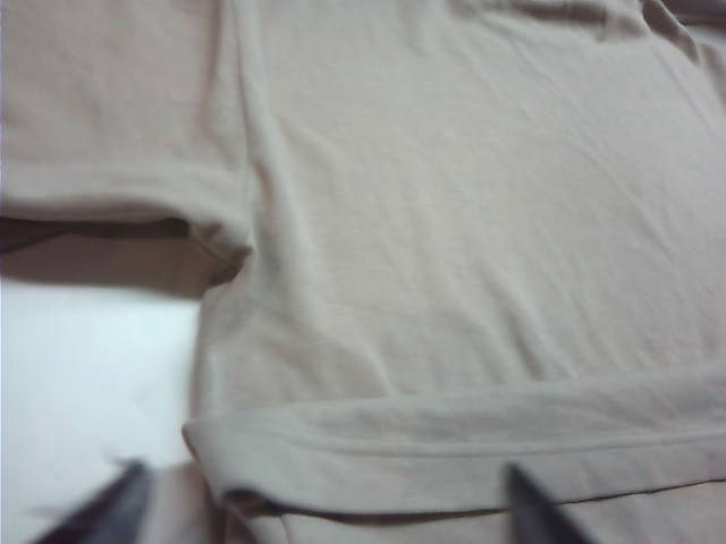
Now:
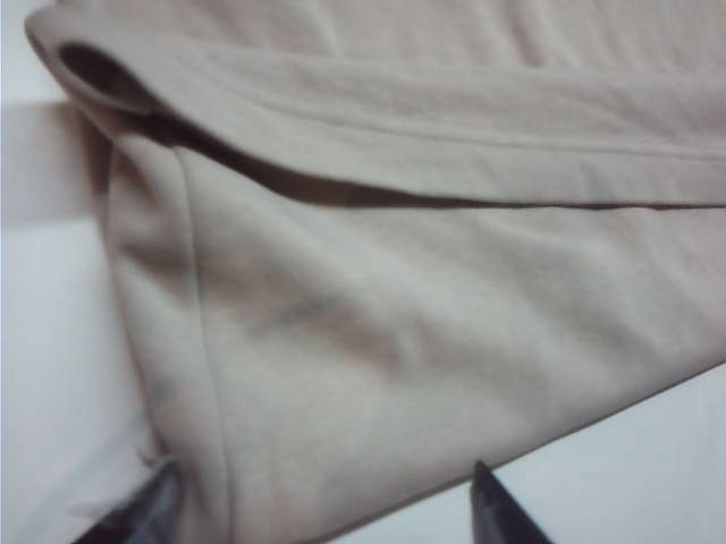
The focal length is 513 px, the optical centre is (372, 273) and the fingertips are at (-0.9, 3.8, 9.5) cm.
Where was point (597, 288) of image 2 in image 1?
out of view
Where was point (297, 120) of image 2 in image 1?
[361, 456]
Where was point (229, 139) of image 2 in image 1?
[317, 506]
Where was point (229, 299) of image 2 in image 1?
out of view
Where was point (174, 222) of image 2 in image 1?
out of view
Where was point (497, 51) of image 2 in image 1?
[506, 365]
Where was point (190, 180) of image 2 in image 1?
[291, 541]
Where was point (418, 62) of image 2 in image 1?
[448, 389]
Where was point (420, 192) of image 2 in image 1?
[456, 509]
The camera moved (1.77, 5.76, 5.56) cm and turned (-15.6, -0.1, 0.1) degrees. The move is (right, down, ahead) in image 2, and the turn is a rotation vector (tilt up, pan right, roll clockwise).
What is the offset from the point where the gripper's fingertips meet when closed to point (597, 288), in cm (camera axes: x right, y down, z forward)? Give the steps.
In image 1: out of view, so can't triangulate
Depth ≈ 17.7 cm
Right of the camera = (x - centre x) · depth / focal length = (597 - 372) · 17.7 / 513 = 7.8 cm
Down from the camera = (y - centre y) · depth / focal length = (288 - 273) · 17.7 / 513 = 0.5 cm
Offset = (right, down, depth) - fingertips = (7.8, 0.5, 17.7) - (-0.9, 3.8, 9.5) = (8.7, -3.3, 8.2) cm
Between the fingers? no
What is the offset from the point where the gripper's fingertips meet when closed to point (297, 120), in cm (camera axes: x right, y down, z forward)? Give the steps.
In image 1: (361, 456)
Lens distortion: small
Corrected for the turn = (361, 456) rotated by (15.6, 0.1, -0.1) degrees = (363, 309)
Shift in y = 309 - 120 = 189 px
Pixels from centre = 309 - 273 = 36 px
Depth = (focal length · move down - pixels from centre · move ahead) / shift = (513 · 5.76 - 36 · 5.56) / 189 = (2954.88 - 200.16) / 189 = 2754.72 / 189 = 14.6 cm
Right of the camera = (x - centre x) · depth / focal length = (297 - 372) · 14.6 / 513 = -2.1 cm
Down from the camera = (y - centre y) · depth / focal length = (120 - 273) · 14.6 / 513 = -4.4 cm
Offset = (right, down, depth) - fingertips = (-2.1, -4.4, 14.6) - (-0.9, 3.8, 9.5) = (-1.2, -8.2, 5.1) cm
Between the fingers? no
